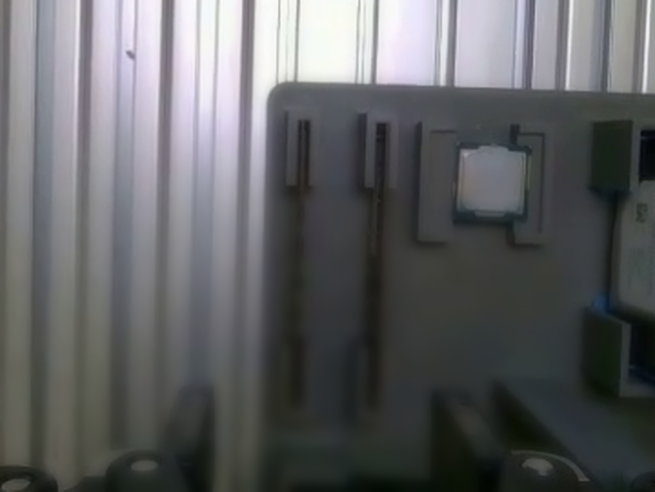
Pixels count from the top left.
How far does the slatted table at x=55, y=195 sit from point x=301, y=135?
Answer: 12.4 cm.
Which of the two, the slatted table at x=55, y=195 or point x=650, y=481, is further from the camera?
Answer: The slatted table at x=55, y=195.
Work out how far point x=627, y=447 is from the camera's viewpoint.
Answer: 38.1 cm.
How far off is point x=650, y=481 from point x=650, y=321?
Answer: 24.1 cm.
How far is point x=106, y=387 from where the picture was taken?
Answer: 35.8 cm.
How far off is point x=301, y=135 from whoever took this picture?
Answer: 33.9 cm.
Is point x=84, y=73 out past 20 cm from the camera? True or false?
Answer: True.
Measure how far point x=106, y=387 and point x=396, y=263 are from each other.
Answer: 15.6 cm.
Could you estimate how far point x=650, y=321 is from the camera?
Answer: 33.4 cm.
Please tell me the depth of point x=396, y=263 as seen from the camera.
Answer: 35.8 cm.
